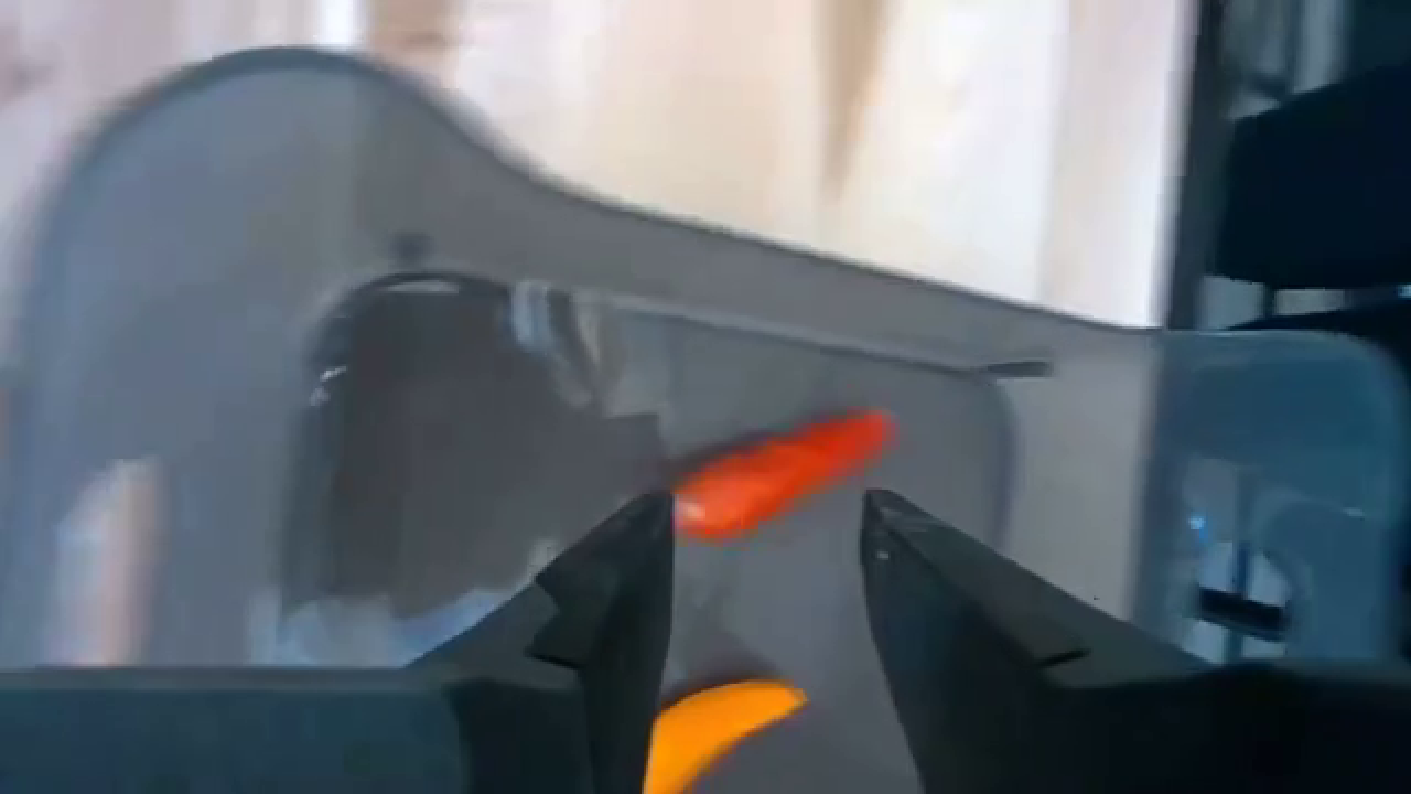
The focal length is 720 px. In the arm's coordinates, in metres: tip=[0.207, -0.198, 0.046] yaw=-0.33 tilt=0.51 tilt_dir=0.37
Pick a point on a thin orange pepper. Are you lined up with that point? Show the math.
Thin orange pepper: at (752, 484)
Where the gripper would land: (656, 481)
Offset right in the picture ≈ 0.021 m
Offset up in the picture ≈ -0.001 m
Picture right, in the arm's axes = (cos(yaw), sin(yaw)) = (cos(-0.33), sin(-0.33)) = (0.946, -0.324)
Picture up, in the arm's axes = (-sin(yaw), cos(yaw)) = (0.324, 0.946)
Move = offset right · picture right + offset up · picture up = 0.021 · (0.946, -0.324) + (-0.001) · (0.324, 0.946) = (0.020, -0.008) m
Goal = tip + move = (0.207, -0.198) + (0.020, -0.008) = (0.227, -0.206) m
Distance to move = √(0.020² + (-0.008)²) = 0.022 m
Lined up (within 0.02 m)? 0.022 ≥ 0.02, so no
